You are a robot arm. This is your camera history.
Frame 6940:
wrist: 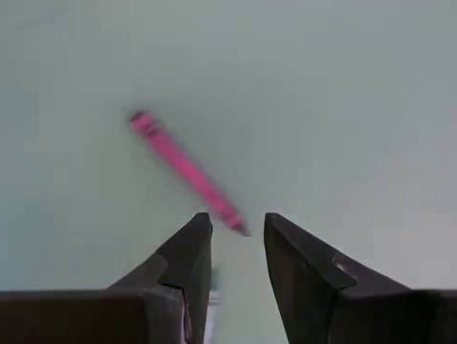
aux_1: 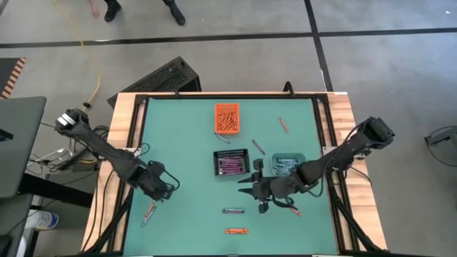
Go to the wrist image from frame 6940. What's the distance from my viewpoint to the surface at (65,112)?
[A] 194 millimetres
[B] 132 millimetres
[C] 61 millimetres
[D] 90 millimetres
[B]
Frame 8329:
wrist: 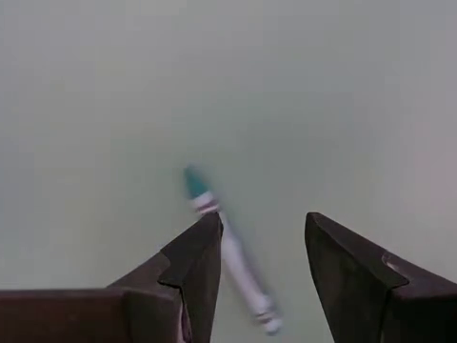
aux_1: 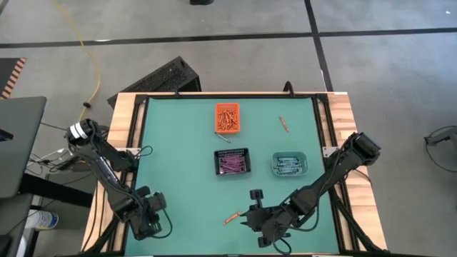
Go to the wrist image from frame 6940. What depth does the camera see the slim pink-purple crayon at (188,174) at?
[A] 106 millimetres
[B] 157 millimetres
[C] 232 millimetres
[B]
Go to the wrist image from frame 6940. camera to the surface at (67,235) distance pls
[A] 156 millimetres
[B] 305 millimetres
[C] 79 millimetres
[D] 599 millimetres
[A]
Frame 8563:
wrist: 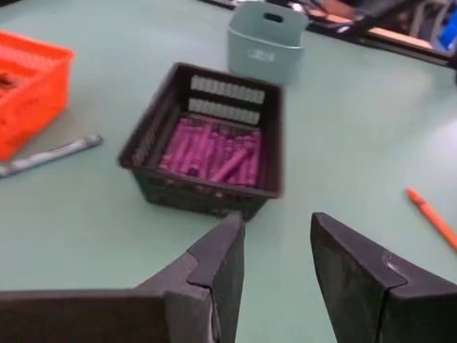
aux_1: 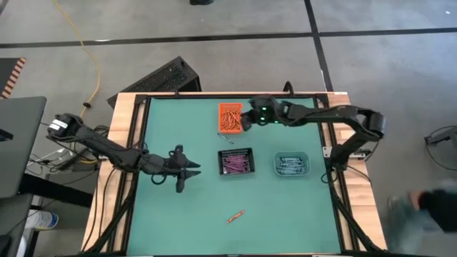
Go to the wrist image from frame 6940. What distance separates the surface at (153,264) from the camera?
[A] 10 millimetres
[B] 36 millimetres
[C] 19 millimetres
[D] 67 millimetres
[D]
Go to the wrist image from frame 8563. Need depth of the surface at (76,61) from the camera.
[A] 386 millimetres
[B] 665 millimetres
[A]
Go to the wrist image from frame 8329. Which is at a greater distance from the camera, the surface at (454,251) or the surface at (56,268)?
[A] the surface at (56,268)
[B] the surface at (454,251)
[B]
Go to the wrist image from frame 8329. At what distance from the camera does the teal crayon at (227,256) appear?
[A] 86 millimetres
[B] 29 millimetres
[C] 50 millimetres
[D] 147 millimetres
[D]
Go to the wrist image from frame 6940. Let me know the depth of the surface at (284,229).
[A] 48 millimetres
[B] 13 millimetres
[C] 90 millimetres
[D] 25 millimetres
[C]
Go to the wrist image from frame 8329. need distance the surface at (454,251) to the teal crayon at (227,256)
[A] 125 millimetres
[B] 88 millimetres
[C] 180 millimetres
[A]
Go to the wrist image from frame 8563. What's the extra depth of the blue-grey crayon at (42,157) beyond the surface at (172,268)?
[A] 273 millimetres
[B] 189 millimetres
[B]
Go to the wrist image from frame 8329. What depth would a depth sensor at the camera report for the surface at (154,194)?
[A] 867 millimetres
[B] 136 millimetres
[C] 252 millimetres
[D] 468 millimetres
[B]
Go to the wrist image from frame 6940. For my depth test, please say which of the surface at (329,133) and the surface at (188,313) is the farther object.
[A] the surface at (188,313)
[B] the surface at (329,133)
[B]
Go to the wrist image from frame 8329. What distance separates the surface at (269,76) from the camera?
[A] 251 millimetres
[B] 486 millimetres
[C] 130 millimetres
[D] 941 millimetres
[C]
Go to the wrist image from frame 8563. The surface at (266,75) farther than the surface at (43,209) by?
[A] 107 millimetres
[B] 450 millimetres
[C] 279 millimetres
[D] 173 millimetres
[D]
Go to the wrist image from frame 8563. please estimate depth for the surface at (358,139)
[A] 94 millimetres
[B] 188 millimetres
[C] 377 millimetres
[C]
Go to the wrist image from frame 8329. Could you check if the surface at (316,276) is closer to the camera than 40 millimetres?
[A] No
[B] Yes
[A]
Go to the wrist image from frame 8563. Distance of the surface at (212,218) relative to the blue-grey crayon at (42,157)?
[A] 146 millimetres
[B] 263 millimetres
[A]
